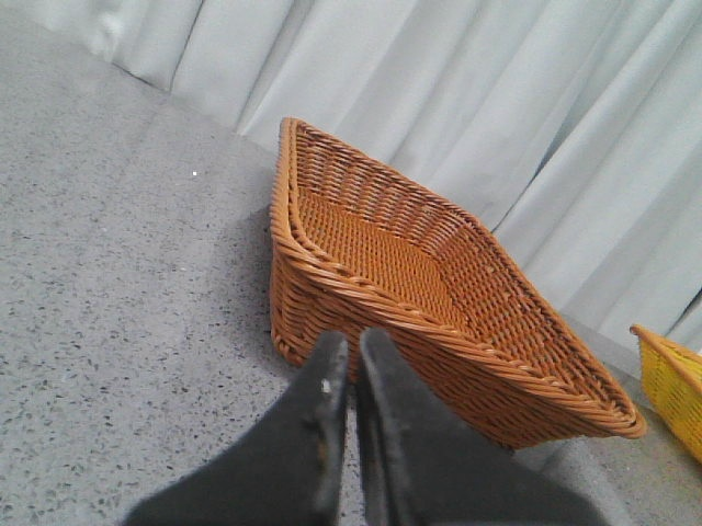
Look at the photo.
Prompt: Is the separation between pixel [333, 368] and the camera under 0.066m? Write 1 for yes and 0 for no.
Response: 0

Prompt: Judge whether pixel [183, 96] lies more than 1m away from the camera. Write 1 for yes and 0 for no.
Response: 0

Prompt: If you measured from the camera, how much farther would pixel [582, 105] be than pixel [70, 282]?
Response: ~0.399m

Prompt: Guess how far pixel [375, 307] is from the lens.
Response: ~0.240m

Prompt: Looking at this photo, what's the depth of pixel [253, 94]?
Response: ~0.625m

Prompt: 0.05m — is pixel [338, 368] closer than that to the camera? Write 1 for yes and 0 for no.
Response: 0

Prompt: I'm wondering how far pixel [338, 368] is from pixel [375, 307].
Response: ~0.149m

